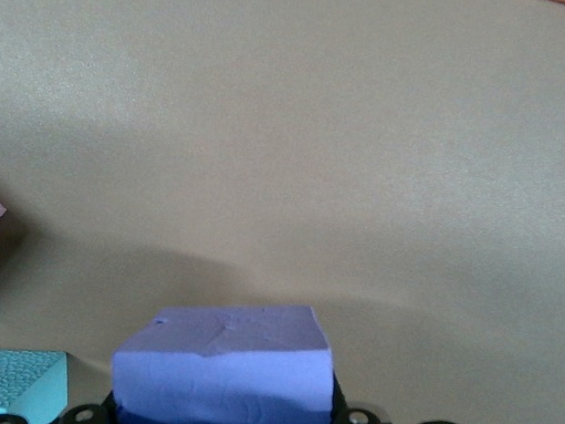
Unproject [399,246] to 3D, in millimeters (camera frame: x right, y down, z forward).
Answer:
(64, 19, 236)

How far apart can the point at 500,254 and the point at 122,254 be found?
207mm

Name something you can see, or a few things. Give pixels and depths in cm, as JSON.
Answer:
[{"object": "purple block", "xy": [223, 383], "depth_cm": 11.0}]

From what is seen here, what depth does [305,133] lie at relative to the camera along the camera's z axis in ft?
0.747

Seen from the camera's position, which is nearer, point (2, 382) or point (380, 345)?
point (2, 382)

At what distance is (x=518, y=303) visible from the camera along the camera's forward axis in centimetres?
24.3

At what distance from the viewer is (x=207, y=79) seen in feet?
0.730

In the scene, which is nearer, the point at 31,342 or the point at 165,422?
the point at 165,422

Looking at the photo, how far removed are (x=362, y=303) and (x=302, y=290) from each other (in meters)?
0.034

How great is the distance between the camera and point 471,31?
0.743ft

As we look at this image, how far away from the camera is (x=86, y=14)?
0.216m

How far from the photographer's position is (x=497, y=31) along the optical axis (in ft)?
0.745

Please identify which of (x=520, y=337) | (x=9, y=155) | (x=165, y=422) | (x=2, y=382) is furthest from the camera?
(x=520, y=337)

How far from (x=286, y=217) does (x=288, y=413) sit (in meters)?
0.131

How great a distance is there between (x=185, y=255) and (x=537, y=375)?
0.696 feet

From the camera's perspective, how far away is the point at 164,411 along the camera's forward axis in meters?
0.110

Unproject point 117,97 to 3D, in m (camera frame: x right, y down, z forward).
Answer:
(-0.086, -0.059, 0.221)

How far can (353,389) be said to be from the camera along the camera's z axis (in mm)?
244
